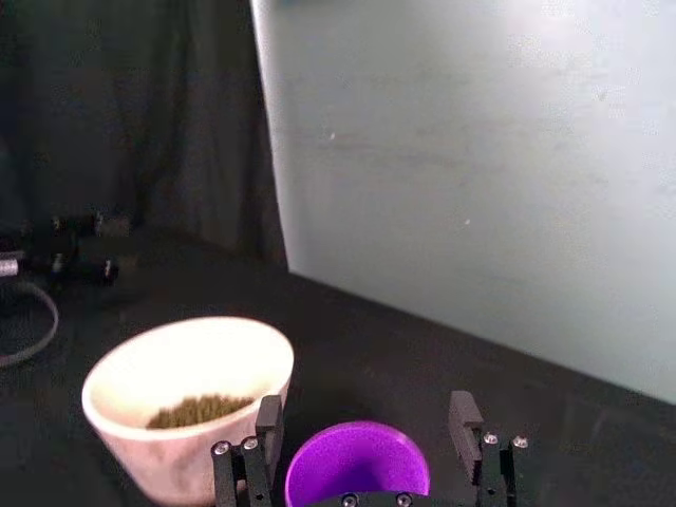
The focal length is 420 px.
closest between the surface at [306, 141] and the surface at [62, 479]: the surface at [62, 479]
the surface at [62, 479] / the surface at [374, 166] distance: 27.5 inches
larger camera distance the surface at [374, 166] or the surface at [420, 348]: the surface at [374, 166]
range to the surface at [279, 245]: 37.6 inches
